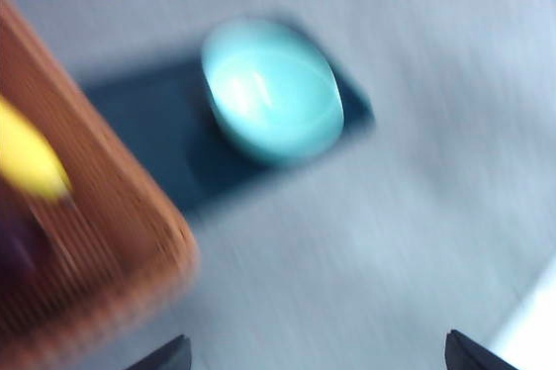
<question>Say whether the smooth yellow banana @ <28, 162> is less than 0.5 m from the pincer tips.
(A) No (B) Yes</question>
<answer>(B)</answer>
